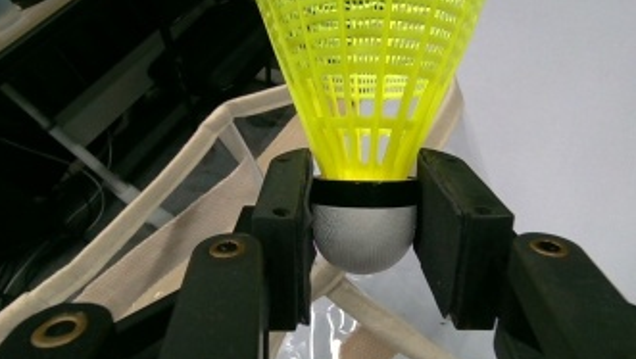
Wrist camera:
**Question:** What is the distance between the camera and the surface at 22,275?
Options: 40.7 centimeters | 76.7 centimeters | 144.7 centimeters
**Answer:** 144.7 centimeters

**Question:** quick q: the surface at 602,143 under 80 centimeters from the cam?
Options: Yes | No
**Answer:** Yes

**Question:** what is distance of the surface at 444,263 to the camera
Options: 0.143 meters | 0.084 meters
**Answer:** 0.084 meters

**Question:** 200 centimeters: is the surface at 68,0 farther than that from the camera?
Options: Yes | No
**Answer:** No

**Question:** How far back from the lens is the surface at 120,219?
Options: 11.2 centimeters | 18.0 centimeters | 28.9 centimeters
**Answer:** 18.0 centimeters

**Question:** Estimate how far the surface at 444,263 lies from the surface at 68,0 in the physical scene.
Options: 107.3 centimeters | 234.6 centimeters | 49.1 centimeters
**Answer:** 107.3 centimeters

